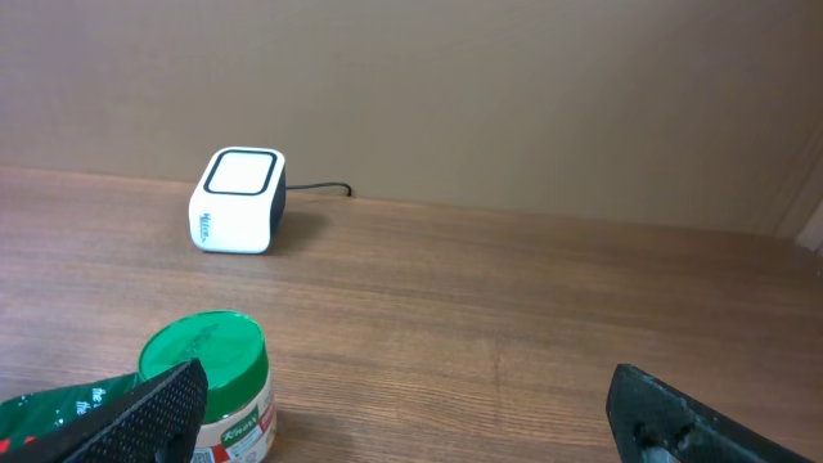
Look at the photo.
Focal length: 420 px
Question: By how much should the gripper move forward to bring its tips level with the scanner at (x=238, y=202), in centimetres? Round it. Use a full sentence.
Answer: Depth-wise, along the approach, the scanner at (x=238, y=202) lies in front of the fingers by 35 centimetres.

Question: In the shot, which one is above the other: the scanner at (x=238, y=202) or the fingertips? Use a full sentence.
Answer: In the shot, the scanner at (x=238, y=202) is above the fingertips.

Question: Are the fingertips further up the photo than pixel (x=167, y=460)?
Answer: Yes.

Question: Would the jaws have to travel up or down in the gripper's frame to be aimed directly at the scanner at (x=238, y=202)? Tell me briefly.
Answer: Shift down.

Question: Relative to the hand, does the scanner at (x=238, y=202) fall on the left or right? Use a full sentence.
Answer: Relative to the gripper, the scanner at (x=238, y=202) is on the left.

